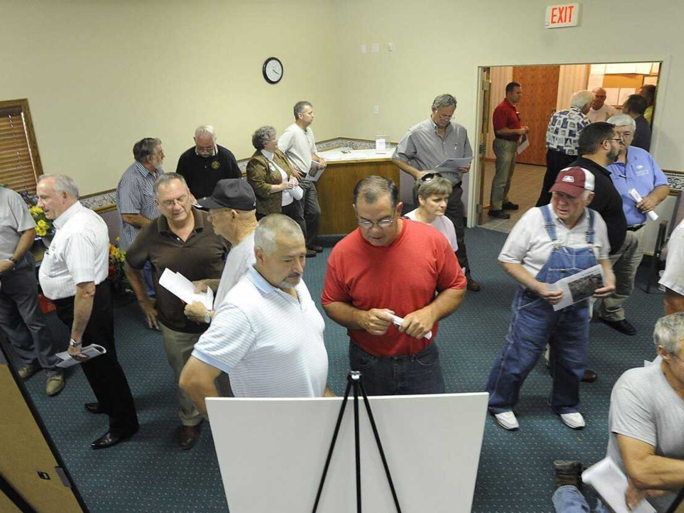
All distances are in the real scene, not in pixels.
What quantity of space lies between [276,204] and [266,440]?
4.10 metres

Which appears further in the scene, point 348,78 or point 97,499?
point 348,78

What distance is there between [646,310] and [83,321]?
4.17m

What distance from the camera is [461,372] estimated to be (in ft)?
11.8

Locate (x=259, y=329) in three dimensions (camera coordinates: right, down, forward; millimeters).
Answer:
(-273, 238, 1659)

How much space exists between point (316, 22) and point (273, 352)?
6056 mm

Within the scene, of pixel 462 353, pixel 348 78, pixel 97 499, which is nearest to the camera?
pixel 97 499

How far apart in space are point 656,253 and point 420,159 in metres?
2.18

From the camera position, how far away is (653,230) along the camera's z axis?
520 cm

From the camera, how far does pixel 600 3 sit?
4.83 meters

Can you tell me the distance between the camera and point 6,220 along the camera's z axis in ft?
10.8

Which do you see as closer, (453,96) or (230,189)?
(230,189)

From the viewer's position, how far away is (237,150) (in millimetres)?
6212

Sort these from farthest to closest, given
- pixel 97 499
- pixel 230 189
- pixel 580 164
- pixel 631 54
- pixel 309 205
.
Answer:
pixel 309 205, pixel 631 54, pixel 580 164, pixel 97 499, pixel 230 189

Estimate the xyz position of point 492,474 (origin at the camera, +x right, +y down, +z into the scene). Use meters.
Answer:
(0.76, 1.12, 2.73)

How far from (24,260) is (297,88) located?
14.1ft

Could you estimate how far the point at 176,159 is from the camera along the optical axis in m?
5.58

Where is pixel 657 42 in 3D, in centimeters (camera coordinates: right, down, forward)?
(264, -181, 467)

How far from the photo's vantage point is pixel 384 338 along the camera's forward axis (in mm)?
2208

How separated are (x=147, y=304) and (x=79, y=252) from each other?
0.62 meters

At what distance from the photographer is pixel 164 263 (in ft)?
8.17

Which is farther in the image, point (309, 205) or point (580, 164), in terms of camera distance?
point (309, 205)

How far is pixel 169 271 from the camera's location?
2362 mm
